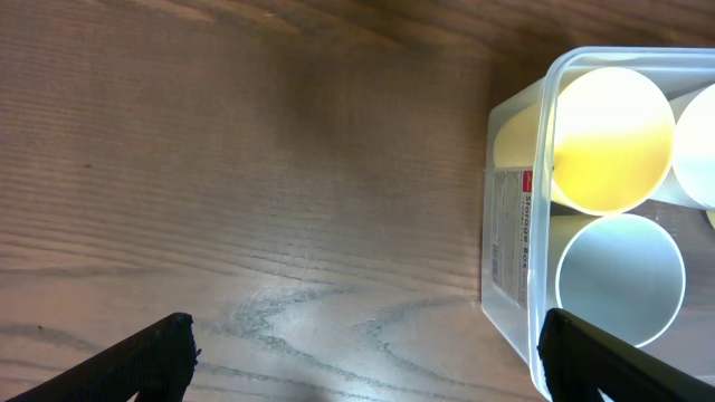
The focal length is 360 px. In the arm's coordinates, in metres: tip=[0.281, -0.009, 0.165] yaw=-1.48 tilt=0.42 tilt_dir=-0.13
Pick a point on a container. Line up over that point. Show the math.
Container: pixel (520, 210)
Where the gripper would land: (335, 236)
Gap right in the picture ≈ 0.103 m
Gap up in the picture ≈ 0.025 m
Picture right, in the arm's axes = (cos(yaw), sin(yaw)) = (cos(-1.48), sin(-1.48)) = (0.091, -0.996)
Picture up, in the arm's axes = (-sin(yaw), cos(yaw)) = (0.996, 0.091)
Move = gap right × picture right + gap up × picture up = 0.103 × (0.091, -0.996) + 0.025 × (0.996, 0.091) = (0.034, -0.100) m
Goal = tip + move = (0.281, -0.009) + (0.034, -0.100) = (0.315, -0.109) m
Length of the move = √(0.034² + (-0.100)²) = 0.106 m
Lined up before moving (within 0.02 m)? 0.106 ≥ 0.02, so no
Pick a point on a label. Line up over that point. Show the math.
Label: pixel (509, 191)
Where the gripper would land: (335, 236)
Gap right in the picture ≈ 0.107 m
Gap up in the picture ≈ 0.035 m
Picture right, in the arm's axes = (cos(yaw), sin(yaw)) = (cos(-1.48), sin(-1.48)) = (0.091, -0.996)
Picture up, in the arm's axes = (-sin(yaw), cos(yaw)) = (0.996, 0.091)
Move = gap right × picture right + gap up × picture up = 0.107 × (0.091, -0.996) + 0.035 × (0.996, 0.091) = (0.045, -0.103) m
Goal = tip + move = (0.281, -0.009) + (0.045, -0.103) = (0.326, -0.112) m
Length of the move = √(0.045² + (-0.103)²) = 0.112 m
Lined up before moving (within 0.02 m)? 0.112 ≥ 0.02, so no
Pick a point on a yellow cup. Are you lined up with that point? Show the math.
Yellow cup: pixel (615, 127)
Where the gripper would land: (335, 236)
Gap right in the picture ≈ 0.165 m
Gap up in the picture ≈ 0.074 m
Picture right, in the arm's axes = (cos(yaw), sin(yaw)) = (cos(-1.48), sin(-1.48)) = (0.091, -0.996)
Picture up, in the arm's axes = (-sin(yaw), cos(yaw)) = (0.996, 0.091)
Move = gap right × picture right + gap up × picture up = 0.165 × (0.091, -0.996) + 0.074 × (0.996, 0.091) = (0.089, -0.158) m
Goal = tip + move = (0.281, -0.009) + (0.089, -0.158) = (0.370, -0.167) m
Length of the move = √(0.089² + (-0.158)²) = 0.181 m
Lined up (within 0.02 m)? 0.181 ≥ 0.02, so no
